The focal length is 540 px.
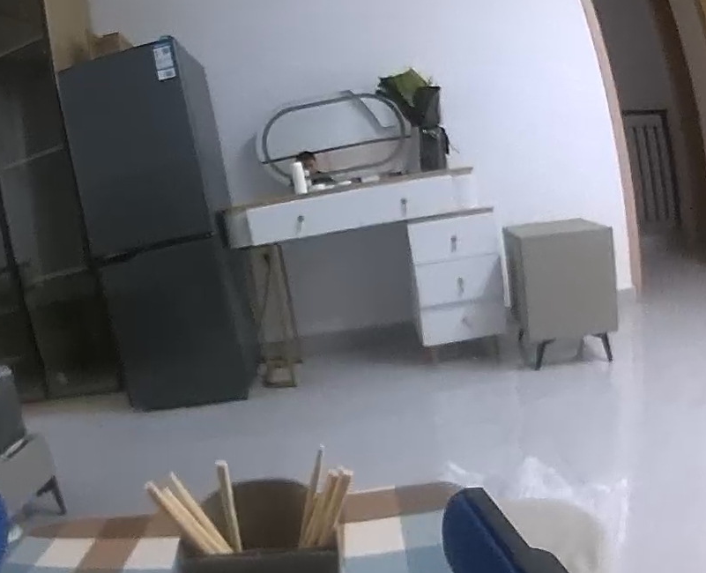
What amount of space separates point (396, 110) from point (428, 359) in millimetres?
1062

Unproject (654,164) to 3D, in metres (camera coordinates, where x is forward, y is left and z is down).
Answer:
(3.851, -2.482, -1.004)

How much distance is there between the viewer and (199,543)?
0.32 meters

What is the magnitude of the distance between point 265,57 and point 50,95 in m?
0.94

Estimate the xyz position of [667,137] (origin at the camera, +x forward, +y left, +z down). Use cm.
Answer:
(379.4, -262.0, -122.3)

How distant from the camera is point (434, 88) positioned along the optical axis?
2148 mm

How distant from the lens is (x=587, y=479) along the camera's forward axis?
115.2 centimetres

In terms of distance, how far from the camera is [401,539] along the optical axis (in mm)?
532

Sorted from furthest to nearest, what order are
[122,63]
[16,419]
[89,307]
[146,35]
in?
1. [146,35]
2. [89,307]
3. [122,63]
4. [16,419]

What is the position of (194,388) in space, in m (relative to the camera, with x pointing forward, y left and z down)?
(1.996, 0.602, 0.390)

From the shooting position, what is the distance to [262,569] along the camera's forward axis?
309 mm

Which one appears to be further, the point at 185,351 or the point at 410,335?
the point at 410,335

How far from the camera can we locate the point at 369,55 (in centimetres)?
226.5

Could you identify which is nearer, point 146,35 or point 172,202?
point 172,202

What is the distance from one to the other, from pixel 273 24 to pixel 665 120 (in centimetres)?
328.3

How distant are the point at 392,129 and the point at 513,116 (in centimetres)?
56.2

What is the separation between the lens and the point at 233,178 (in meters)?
2.35

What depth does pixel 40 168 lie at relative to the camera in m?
1.91

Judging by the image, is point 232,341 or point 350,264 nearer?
point 232,341

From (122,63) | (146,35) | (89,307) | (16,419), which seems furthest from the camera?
(146,35)

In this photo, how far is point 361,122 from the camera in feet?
7.58

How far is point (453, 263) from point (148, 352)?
3.921ft

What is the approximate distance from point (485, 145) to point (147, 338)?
1645 millimetres
